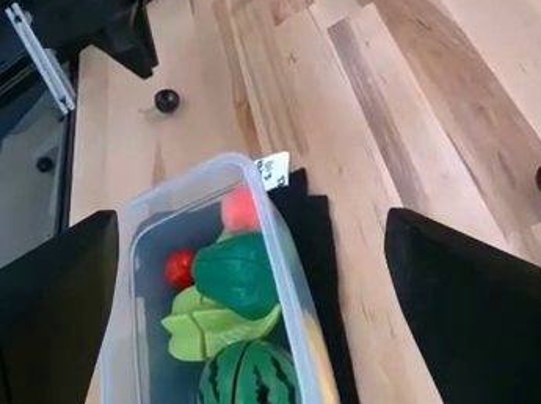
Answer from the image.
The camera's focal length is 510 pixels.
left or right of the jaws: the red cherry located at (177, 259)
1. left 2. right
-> 1.
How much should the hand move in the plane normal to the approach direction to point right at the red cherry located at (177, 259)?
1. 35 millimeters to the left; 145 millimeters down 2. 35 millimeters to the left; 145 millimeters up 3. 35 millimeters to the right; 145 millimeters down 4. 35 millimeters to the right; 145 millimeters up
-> 1.
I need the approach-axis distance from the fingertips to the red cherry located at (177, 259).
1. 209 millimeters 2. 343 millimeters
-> 1.
